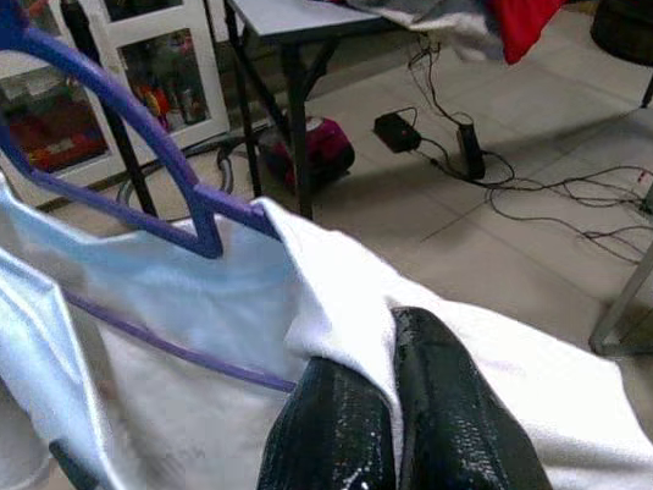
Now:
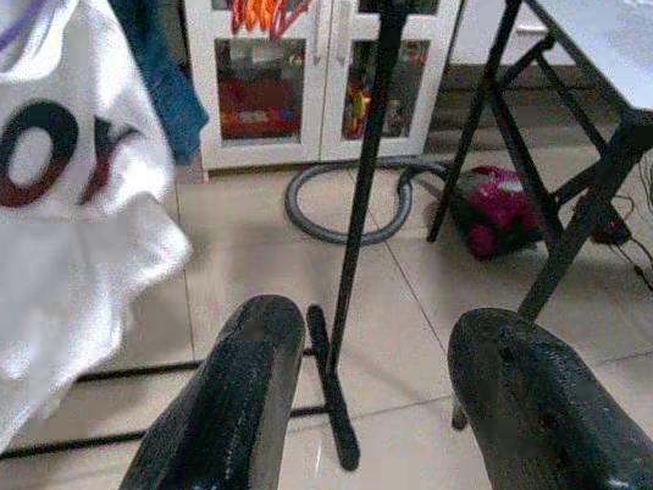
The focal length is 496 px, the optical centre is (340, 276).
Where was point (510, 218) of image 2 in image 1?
[309, 155]
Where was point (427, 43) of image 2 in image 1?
[187, 31]
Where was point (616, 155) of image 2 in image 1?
[289, 70]
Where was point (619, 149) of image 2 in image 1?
[287, 65]
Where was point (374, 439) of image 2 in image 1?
hidden
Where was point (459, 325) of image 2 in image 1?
on the gripper
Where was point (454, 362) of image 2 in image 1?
on the gripper
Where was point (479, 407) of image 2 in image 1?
on the gripper
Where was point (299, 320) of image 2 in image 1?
on the gripper
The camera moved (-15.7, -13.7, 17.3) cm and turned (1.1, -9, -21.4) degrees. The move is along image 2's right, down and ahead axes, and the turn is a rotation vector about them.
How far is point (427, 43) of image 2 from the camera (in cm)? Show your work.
Match in image 1: (187, 31)
Lens distortion: small
Corrected for the turn = (187, 31) rotated by (-1.1, 9, 21.4) degrees = (362, 24)
Disparity in x = 362 - 427 = -65 px
Pixels from centre = 362 - 340 = 22 px
Depth = (focal length * move right - pixels from centre * move ahead) / disparity = (496 * (-15.7) - 22 * 17.3) / (-65) = (-7787.2 - 380.6) / (-65) = -8167.8 / (-65) = 125.7 cm
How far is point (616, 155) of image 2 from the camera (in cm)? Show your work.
Match in image 1: (289, 70)
Lens distortion: small
Corrected for the turn = (289, 70) rotated by (-1.1, 9, 21.4) degrees = (442, 89)
Disparity in x = 442 - 616 = -174 px
Pixels from centre = 442 - 340 = 102 px
Depth = (focal length * move right - pixels from centre * move ahead) / disparity = (496 * (-15.7) - 102 * 17.3) / (-174) = (-7787.2 - 1764.6) / (-174) = -9551.8 / (-174) = 54.9 cm
